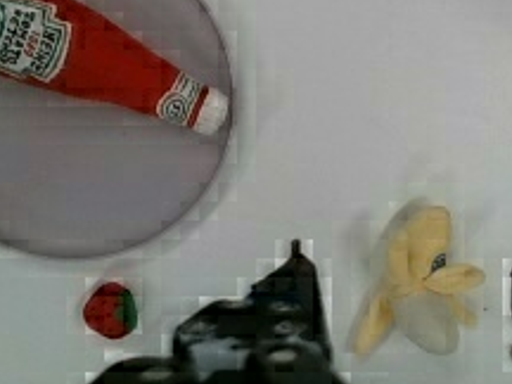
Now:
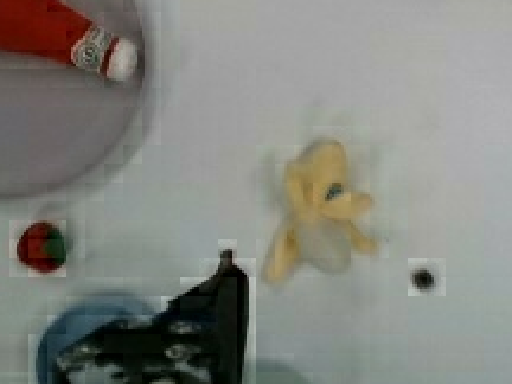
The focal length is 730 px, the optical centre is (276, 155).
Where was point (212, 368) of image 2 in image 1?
on the gripper
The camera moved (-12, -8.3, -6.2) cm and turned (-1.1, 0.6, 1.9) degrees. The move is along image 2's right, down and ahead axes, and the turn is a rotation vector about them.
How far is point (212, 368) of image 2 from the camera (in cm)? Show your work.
Same point in image 1: it moves with the camera, so can't triangulate
Estimated depth ≈ 11.1 cm
